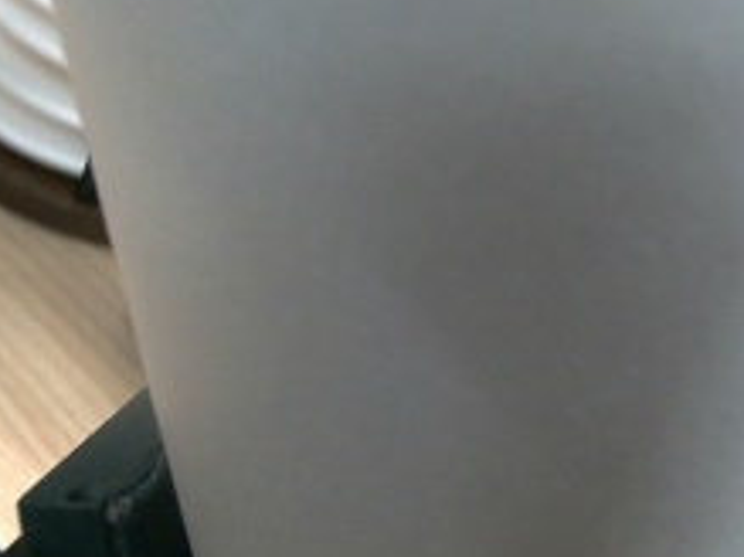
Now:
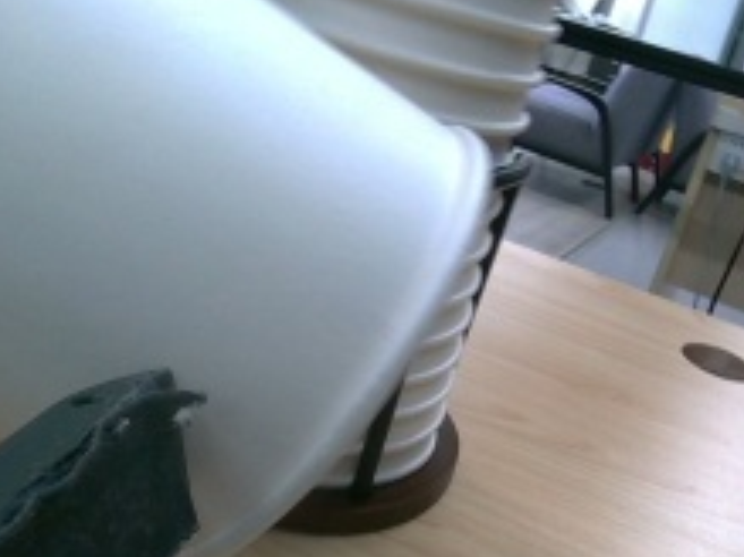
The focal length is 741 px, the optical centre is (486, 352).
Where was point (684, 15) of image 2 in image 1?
out of view
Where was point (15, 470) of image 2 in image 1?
on the gripper
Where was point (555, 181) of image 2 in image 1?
hidden
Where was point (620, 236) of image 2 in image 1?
hidden
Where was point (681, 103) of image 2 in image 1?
out of view
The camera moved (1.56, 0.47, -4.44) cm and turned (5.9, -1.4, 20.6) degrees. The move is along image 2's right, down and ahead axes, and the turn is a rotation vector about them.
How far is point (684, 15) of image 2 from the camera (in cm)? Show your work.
Match in image 1: out of view, so can't triangulate
Depth ~ 438.4 cm
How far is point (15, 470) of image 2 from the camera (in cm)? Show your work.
Match in image 1: it moves with the camera, so can't triangulate
Depth ~ 6.5 cm
